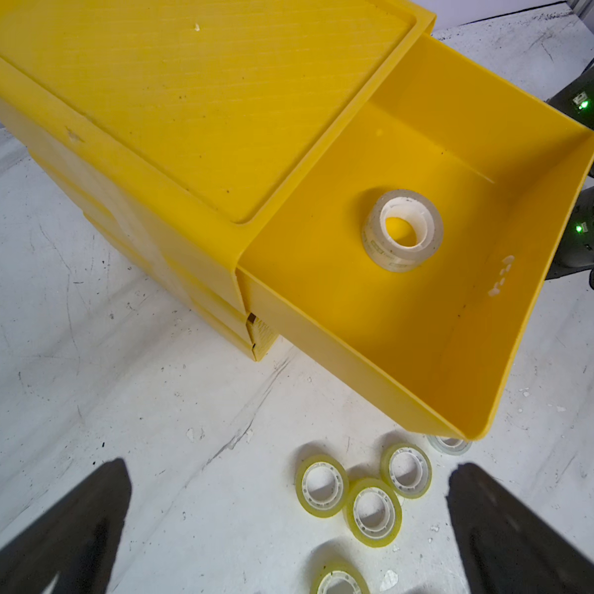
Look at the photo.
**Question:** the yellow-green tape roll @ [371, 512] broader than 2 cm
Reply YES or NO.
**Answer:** YES

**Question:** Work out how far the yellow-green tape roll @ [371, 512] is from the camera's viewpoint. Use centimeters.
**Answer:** 30.0 cm

